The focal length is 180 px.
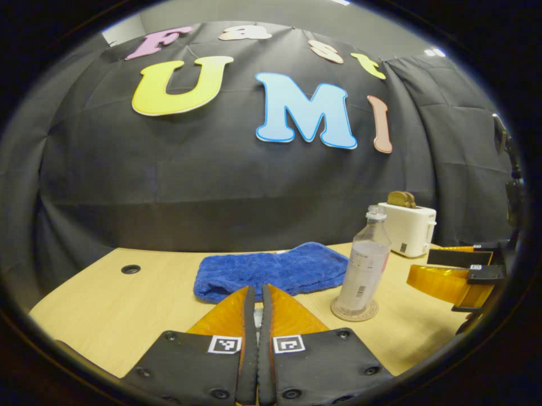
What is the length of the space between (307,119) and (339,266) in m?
0.53

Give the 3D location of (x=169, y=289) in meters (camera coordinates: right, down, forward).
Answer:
(-0.215, 0.213, 0.302)

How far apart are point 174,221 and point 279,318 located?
0.50m

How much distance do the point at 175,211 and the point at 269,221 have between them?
11.47 inches

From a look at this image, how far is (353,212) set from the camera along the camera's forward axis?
0.63 meters

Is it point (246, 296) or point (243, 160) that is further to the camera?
point (243, 160)

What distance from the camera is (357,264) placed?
0.751 ft

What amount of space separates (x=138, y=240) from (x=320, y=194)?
0.64 metres

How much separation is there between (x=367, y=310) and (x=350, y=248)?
1.144ft

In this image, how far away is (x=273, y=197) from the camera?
0.55 meters

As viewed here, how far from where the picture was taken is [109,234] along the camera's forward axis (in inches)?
16.79

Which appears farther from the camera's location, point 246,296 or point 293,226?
point 293,226

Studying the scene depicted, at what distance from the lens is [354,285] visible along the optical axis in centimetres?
23.1

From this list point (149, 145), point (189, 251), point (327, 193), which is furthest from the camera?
point (327, 193)

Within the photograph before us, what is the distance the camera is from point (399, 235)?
472 mm

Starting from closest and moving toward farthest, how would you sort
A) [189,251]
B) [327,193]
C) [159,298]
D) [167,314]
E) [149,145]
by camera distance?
1. [167,314]
2. [159,298]
3. [149,145]
4. [189,251]
5. [327,193]

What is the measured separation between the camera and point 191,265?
0.43 m

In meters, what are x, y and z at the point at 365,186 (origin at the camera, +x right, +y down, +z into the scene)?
(0.366, -0.072, 0.632)

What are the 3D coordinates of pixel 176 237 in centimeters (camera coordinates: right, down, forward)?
(-29.1, 12.3, 49.7)

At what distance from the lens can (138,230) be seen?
18.09 inches

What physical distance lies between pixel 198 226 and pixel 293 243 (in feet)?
1.03

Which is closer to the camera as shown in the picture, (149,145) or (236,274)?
(236,274)

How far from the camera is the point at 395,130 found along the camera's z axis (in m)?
0.66
